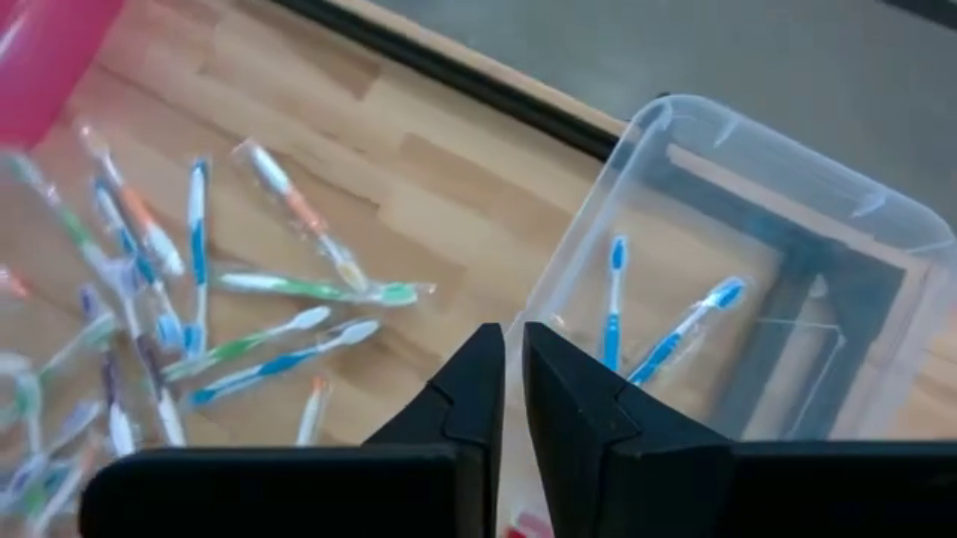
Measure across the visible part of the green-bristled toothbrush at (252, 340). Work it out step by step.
Real size: about 15.5 cm
Endpoints: (166, 376), (329, 310)
Size in the image = sqrt((329 - 166)^2 + (376 - 310)^2) = 176 px
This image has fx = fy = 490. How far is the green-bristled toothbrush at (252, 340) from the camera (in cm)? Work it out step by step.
Depth = focal length * real size / size in the image = 490 * 15.5 / 176 = 43.2 cm
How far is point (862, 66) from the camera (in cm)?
130.4
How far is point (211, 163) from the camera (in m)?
0.450
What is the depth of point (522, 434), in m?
0.393
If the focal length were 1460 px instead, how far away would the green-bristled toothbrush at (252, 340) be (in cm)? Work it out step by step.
Depth = focal length * real size / size in the image = 1460 * 15.5 / 176 = 128.6 cm
